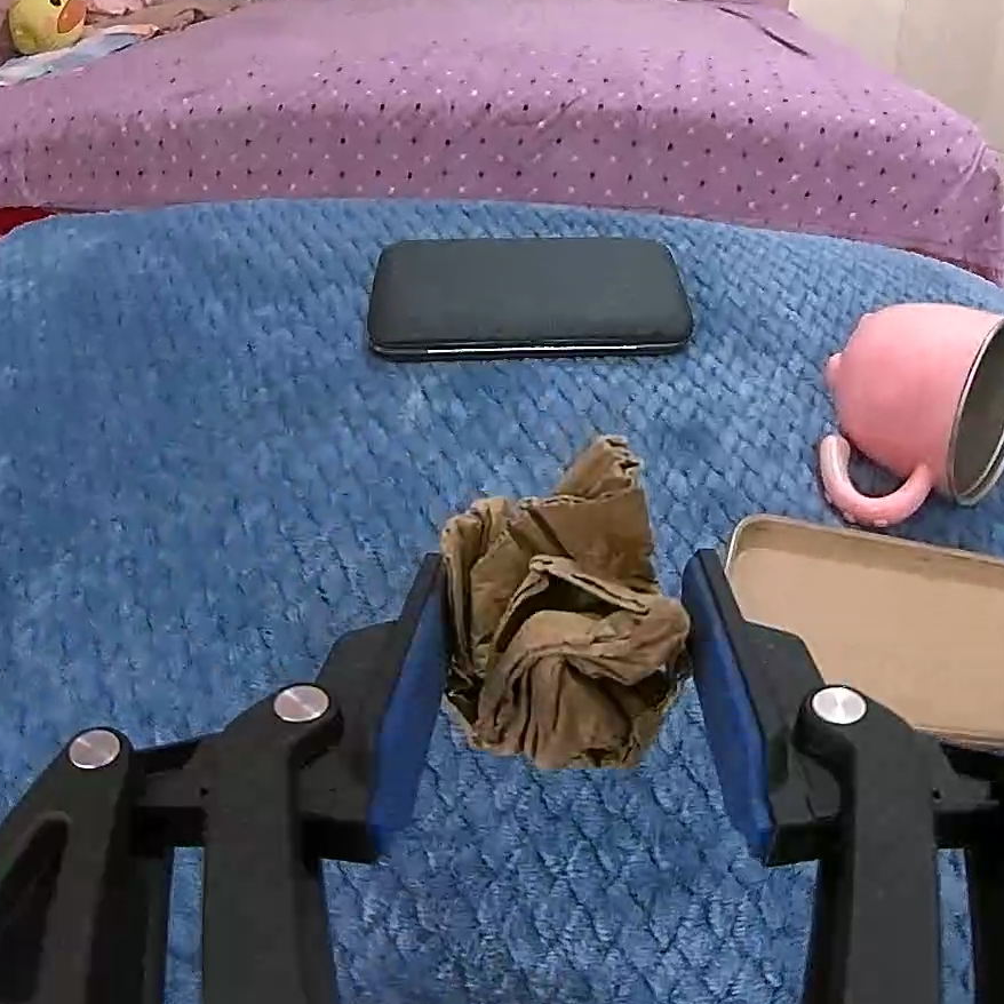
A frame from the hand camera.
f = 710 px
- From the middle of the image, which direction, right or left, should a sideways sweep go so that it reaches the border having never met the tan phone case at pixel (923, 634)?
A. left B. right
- A.
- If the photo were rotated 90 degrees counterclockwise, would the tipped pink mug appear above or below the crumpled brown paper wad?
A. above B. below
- A.
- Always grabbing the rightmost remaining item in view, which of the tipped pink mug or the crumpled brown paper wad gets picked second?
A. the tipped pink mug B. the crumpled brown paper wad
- B.
